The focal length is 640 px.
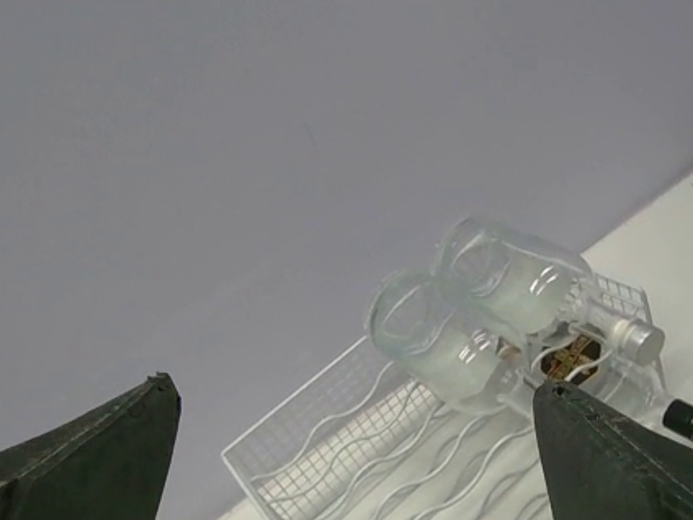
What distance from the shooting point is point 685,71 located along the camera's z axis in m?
0.820

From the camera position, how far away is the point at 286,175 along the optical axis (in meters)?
0.646

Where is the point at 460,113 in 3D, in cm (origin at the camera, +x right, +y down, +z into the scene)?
(12.4, -15.8, 70.3)

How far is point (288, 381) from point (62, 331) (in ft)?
0.798

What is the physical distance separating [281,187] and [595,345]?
0.343 meters

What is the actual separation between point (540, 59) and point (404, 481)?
49.0cm

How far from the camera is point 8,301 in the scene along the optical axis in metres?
0.577

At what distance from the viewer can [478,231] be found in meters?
0.670

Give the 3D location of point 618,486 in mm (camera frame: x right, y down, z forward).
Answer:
(42, 35, 93)

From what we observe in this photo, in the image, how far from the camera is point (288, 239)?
0.670 meters

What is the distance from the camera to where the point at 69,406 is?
632mm

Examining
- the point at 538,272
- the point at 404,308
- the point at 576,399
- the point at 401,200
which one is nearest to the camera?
the point at 576,399

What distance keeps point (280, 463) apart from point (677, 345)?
1.540ft

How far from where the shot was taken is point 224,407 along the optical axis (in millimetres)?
704

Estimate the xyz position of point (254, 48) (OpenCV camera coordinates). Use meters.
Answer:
(-0.081, -0.188, 0.594)

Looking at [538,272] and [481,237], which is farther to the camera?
[481,237]

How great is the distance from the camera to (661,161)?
857mm

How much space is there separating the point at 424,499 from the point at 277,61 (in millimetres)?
454

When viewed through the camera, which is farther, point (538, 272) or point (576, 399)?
point (538, 272)

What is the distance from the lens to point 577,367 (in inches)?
23.16

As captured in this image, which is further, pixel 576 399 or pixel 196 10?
pixel 196 10

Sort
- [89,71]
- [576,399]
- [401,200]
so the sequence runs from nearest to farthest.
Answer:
1. [576,399]
2. [89,71]
3. [401,200]

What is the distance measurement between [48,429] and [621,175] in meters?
0.742
